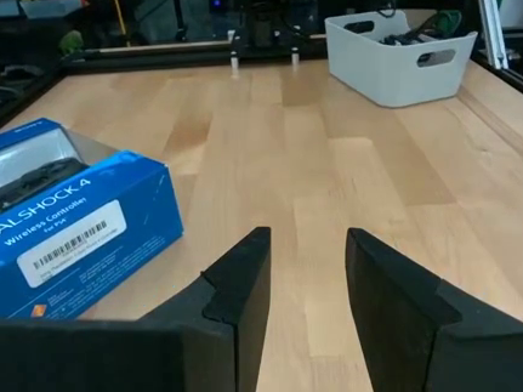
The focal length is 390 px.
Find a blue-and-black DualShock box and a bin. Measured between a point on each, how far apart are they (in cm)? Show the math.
Blue-and-black DualShock box: pixel (15, 240), depth: about 22.5 cm
Bin: pixel (403, 64), depth: about 46.8 cm
Offset in the image plane: about 35.0 cm
Depth offset = 46.8 - 22.5 = 24.3 cm
Straight-line distance = sqrt(offset in the image plane^2 + depth offset^2) = sqrt(35.0^2 + 24.3^2) = 42.6 cm
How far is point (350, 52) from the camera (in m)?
0.542
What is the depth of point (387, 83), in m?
0.483
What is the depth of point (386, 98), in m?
0.499
